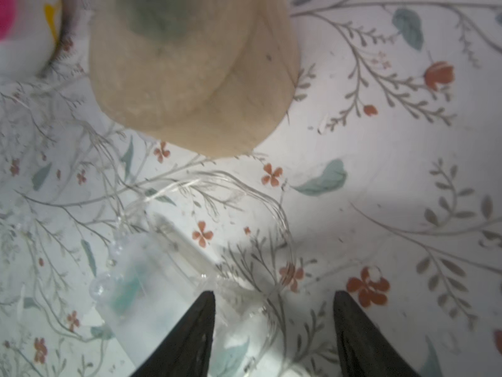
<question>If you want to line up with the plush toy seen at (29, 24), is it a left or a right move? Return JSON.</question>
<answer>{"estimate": "left"}</answer>
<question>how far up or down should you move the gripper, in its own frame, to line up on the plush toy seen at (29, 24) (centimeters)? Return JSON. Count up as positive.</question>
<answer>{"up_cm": 12.0}</answer>
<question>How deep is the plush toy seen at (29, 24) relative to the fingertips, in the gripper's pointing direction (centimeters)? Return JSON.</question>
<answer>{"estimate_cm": 14.0}</answer>
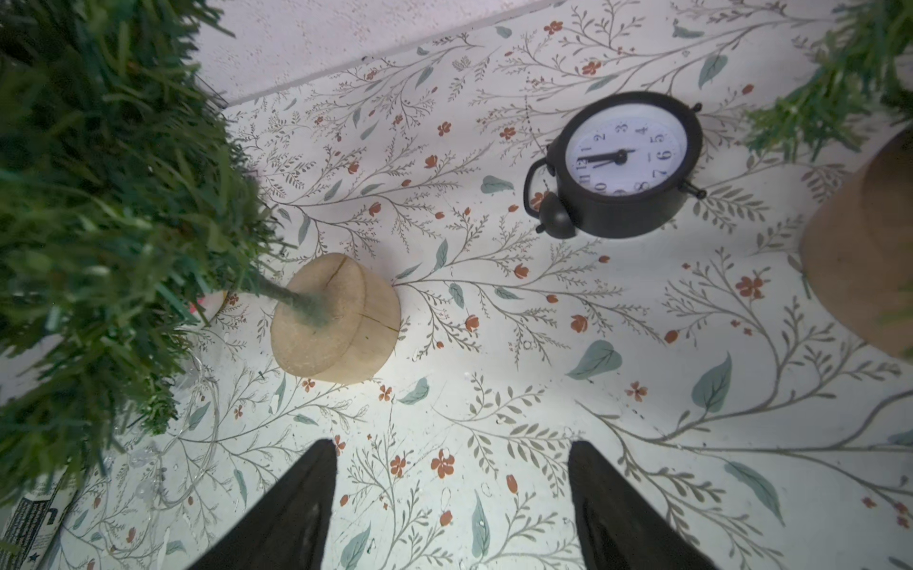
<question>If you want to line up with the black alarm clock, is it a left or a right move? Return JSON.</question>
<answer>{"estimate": "right"}</answer>
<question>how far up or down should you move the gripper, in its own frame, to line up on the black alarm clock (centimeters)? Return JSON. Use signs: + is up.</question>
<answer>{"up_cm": 6.2}</answer>
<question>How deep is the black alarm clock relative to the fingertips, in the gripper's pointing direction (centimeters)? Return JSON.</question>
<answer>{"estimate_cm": 16.3}</answer>
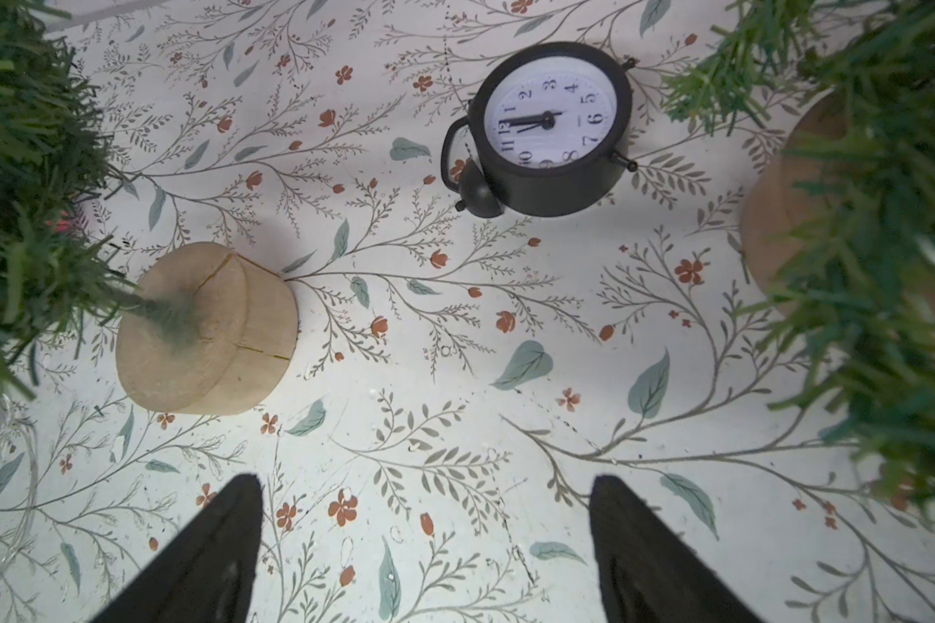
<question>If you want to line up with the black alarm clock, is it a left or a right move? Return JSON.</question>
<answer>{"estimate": "right"}</answer>
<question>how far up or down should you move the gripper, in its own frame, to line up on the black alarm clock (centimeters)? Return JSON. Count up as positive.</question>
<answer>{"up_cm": 4.3}</answer>
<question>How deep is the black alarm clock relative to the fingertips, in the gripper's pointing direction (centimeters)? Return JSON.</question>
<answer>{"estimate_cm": 18.7}</answer>
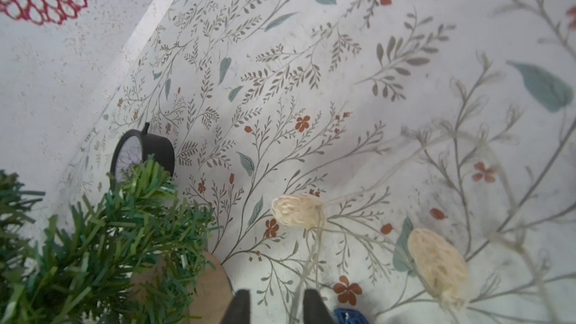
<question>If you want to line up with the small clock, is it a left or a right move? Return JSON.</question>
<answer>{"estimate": "left"}</answer>
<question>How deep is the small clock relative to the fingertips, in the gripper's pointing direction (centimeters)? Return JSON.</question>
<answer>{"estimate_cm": 21.6}</answer>
